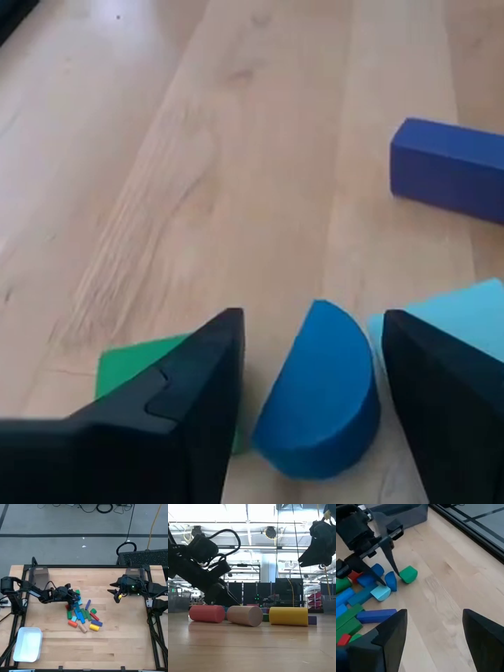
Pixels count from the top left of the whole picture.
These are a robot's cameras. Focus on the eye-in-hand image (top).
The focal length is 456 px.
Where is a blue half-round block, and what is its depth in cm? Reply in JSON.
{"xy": [314, 392], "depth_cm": 10.0}
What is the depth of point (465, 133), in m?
0.14
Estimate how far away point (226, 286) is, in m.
0.15
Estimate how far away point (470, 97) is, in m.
0.18
